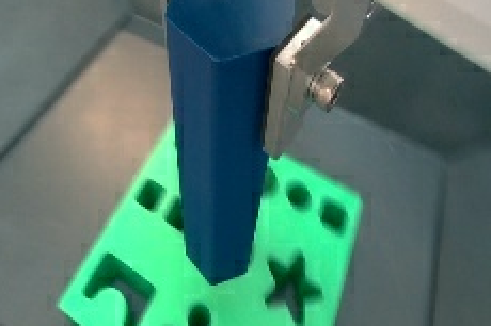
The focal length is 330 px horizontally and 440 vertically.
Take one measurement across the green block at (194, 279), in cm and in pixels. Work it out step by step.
Real size ≈ 24.2 cm
Opposite edges: (91, 252), (334, 317)
Size in the image = √((334 - 91)² + (317 - 252)²) = 252 px
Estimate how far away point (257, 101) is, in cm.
13.5
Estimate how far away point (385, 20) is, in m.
0.410
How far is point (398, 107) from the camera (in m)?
0.458
